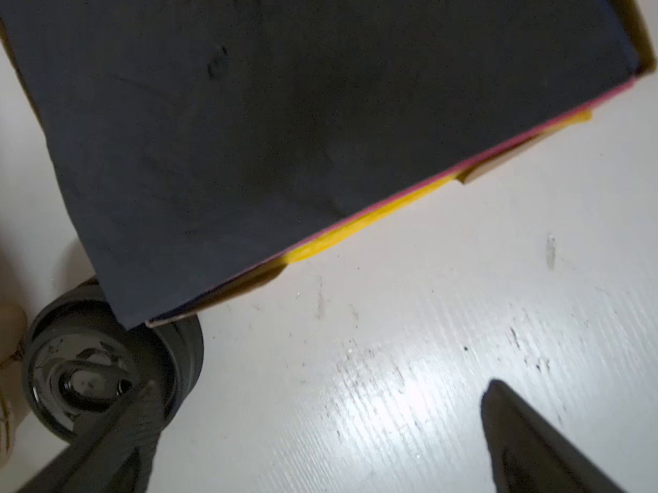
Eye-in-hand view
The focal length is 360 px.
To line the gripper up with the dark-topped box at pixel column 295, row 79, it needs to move 7 mm to the left.
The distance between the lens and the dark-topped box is 130 mm.
